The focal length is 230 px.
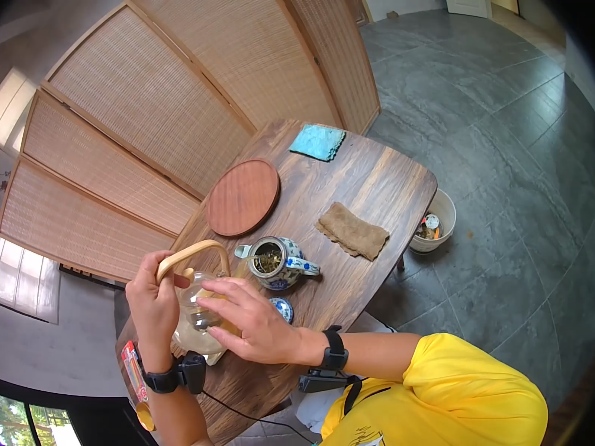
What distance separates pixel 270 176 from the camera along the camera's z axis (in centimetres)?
60.9

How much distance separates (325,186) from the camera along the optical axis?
1.810ft

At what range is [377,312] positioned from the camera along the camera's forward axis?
41.32 inches

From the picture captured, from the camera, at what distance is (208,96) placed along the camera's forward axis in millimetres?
936

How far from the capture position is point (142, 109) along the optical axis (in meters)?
0.70

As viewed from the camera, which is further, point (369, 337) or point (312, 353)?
point (369, 337)

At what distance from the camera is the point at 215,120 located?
3.342 ft

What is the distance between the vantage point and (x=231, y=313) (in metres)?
0.26

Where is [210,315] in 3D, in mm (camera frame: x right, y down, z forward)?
(-145, 158, 345)

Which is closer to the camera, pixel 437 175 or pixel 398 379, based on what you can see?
pixel 398 379

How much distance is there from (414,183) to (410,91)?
158.2 cm

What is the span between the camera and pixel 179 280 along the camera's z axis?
0.29m

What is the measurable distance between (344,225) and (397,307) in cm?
78.3

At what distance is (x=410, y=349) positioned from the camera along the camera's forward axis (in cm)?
28.9

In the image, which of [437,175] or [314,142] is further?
[437,175]

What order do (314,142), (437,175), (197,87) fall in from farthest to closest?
(437,175), (197,87), (314,142)

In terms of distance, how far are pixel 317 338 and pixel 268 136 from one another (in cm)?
62.8

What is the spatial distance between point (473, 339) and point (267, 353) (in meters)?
1.16

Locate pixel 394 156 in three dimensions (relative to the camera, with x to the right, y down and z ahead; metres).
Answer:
(0.240, -0.163, 0.508)

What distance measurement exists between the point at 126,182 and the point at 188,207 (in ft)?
1.23

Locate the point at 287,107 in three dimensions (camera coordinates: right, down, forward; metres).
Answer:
(-0.041, -0.612, 1.100)

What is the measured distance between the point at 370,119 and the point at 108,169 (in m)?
1.61

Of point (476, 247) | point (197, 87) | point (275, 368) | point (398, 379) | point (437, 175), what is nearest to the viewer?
point (398, 379)
